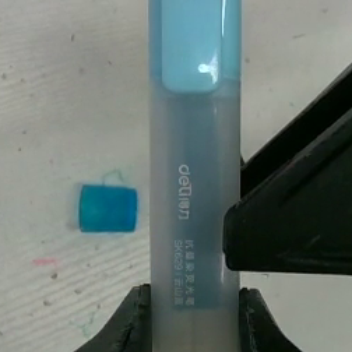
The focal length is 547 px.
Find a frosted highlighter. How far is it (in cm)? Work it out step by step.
Pixel: (191, 285)
Edges: (150, 146), (239, 146)
Size in pixels = 239 − 150 = 89 px
Physical size ≈ 2.2 cm
Depth = focal length × physical size / size in pixels = 547 × 2.2 / 89 = 13.5 cm
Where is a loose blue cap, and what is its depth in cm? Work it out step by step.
Pixel: (106, 207)
Edges: (79, 209), (137, 209)
Size in pixels = 137 − 79 = 58 px
Physical size ≈ 3.3 cm
Depth = focal length × physical size / size in pixels = 547 × 3.3 / 58 = 31.1 cm
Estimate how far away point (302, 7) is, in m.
0.388
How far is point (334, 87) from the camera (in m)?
0.163
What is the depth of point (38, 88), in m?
0.298
